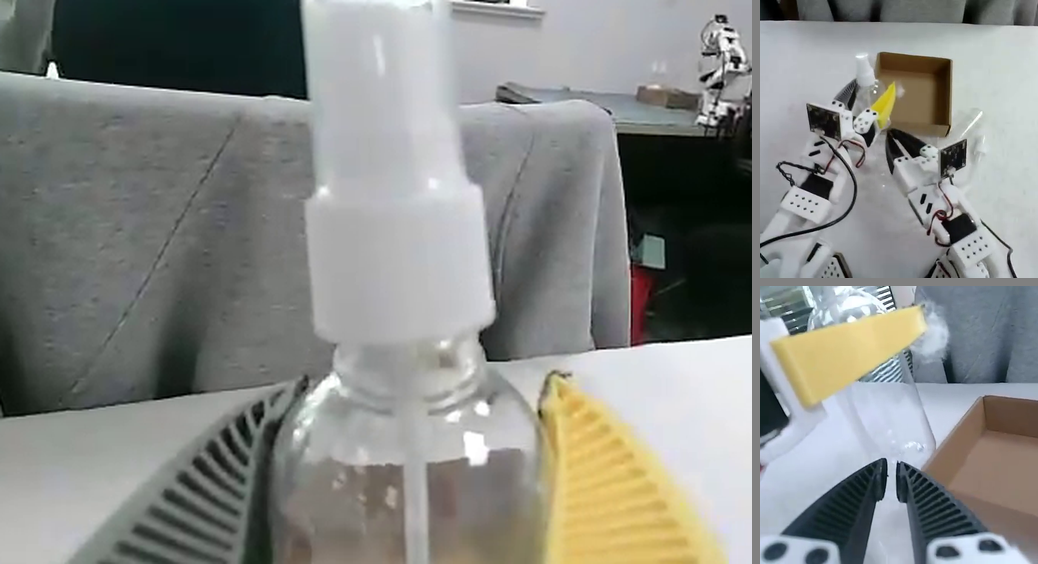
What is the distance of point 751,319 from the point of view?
1.625 metres

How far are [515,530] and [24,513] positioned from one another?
1.204 ft

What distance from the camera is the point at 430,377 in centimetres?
9.7

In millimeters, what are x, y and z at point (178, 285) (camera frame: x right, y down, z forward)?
(-130, 2, 460)

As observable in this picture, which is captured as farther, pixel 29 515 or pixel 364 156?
pixel 29 515

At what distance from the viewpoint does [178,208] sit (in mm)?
432

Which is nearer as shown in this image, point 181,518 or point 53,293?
point 181,518

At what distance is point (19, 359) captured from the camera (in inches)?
18.15

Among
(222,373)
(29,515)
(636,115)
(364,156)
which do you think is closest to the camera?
(364,156)

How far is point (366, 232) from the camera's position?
0.092 m

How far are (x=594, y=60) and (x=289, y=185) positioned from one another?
262.4 cm

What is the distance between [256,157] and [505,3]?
2445 millimetres

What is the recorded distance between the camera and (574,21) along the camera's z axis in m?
2.662

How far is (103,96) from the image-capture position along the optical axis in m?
0.394

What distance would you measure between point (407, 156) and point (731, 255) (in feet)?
5.681

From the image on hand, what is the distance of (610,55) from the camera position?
2752 mm

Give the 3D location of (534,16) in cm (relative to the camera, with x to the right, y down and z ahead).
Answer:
(60.9, -102.1, 261.5)

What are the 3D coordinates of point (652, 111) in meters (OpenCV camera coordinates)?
(0.939, -0.580, 2.320)

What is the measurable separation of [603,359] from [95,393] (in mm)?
395

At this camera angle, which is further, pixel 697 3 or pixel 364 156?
pixel 697 3

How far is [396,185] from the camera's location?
0.092 metres

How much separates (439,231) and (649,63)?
3061 mm

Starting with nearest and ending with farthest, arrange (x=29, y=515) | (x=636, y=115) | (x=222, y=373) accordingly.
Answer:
(x=29, y=515) < (x=222, y=373) < (x=636, y=115)
